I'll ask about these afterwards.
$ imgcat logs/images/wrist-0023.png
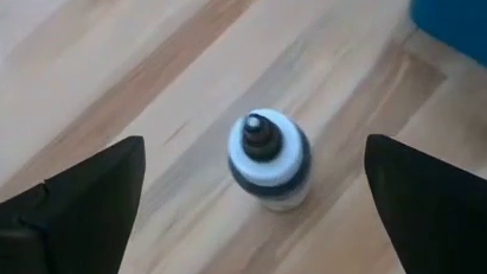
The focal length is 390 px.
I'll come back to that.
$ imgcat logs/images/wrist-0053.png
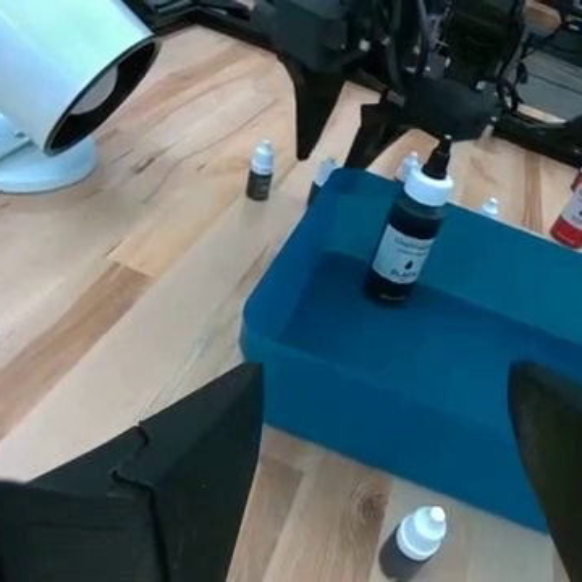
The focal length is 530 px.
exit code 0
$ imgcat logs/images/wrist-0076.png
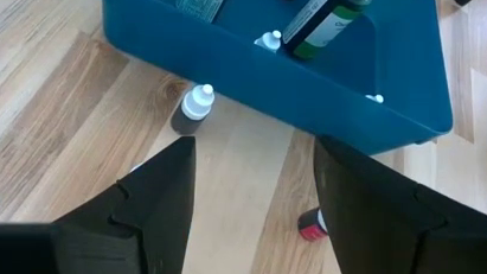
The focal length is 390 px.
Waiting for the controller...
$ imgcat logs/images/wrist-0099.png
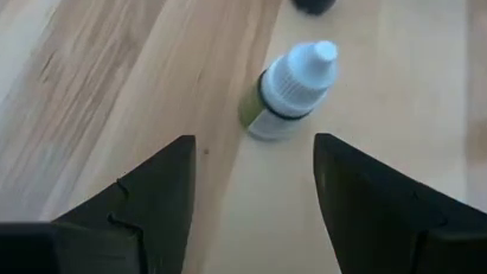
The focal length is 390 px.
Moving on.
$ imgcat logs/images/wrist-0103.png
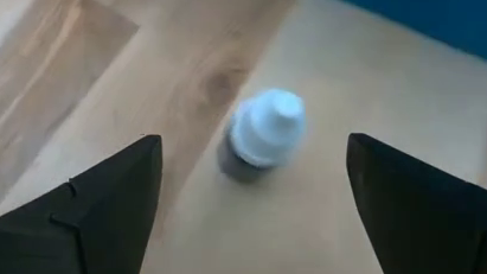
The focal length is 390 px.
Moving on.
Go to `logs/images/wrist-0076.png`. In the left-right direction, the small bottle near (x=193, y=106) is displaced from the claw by 3 centimeters left.
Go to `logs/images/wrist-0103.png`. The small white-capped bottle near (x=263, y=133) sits 9 centimeters from the camera.
